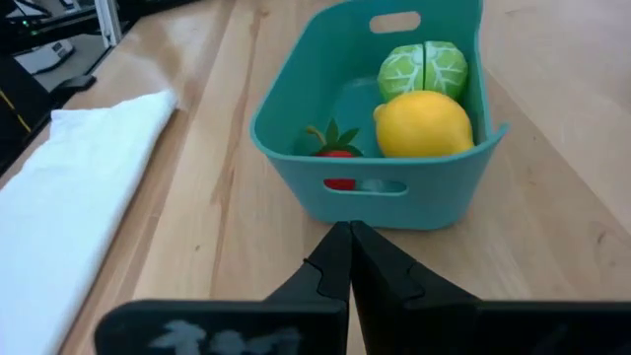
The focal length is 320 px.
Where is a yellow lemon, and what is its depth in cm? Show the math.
Position in the image: (424, 123)
Endpoints: (376, 131), (467, 118)
Span in the image = √((467 - 376)² + (131 - 118)²) = 92 px
Real span ≈ 4.4 cm
Depth = focal length × real span / span in the image = 320 × 4.4 / 92 = 15.3 cm
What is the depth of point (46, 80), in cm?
190.5
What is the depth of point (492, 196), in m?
0.164
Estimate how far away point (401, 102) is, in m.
0.162
